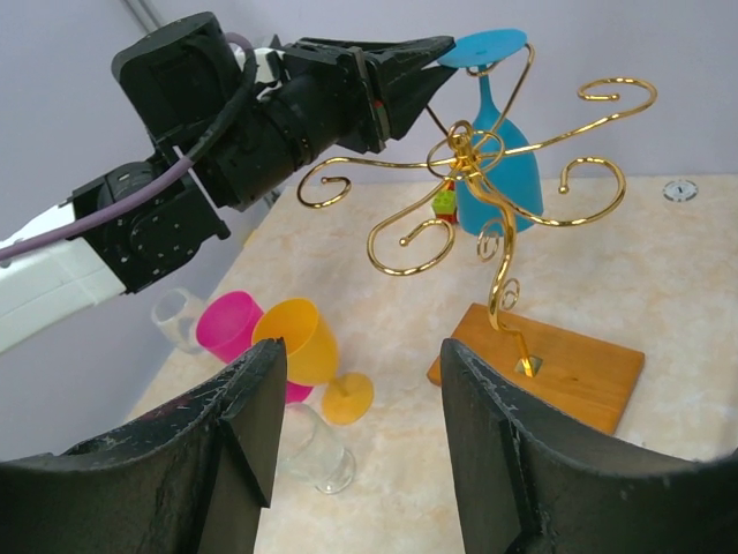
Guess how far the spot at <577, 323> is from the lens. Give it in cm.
60.0 centimetres
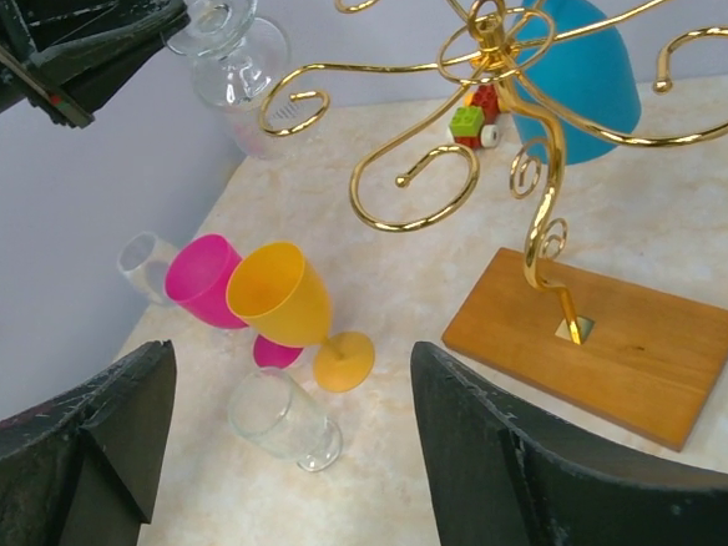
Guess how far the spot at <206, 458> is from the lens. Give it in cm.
59.8 centimetres
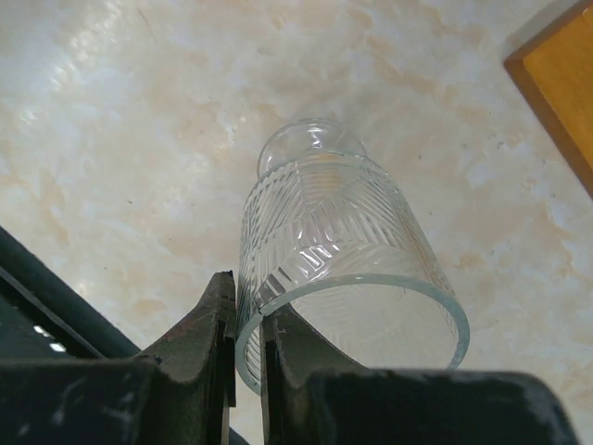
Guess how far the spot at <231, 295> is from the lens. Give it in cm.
11.5 centimetres
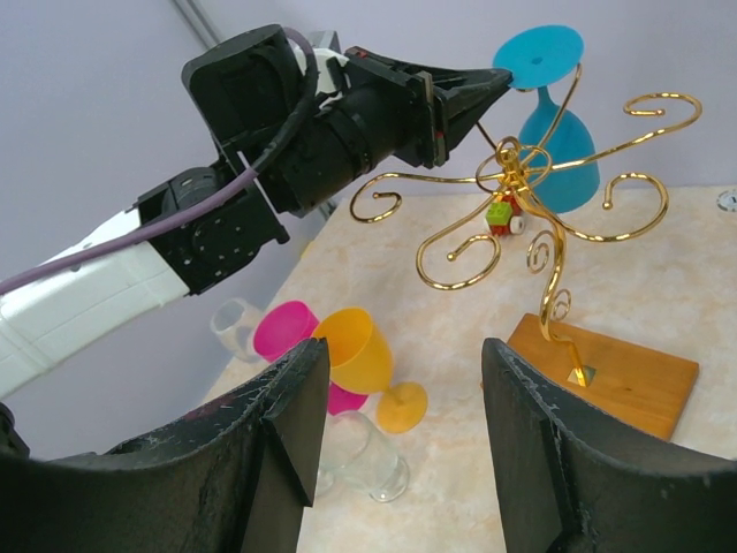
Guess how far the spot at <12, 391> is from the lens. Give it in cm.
33.7 centimetres
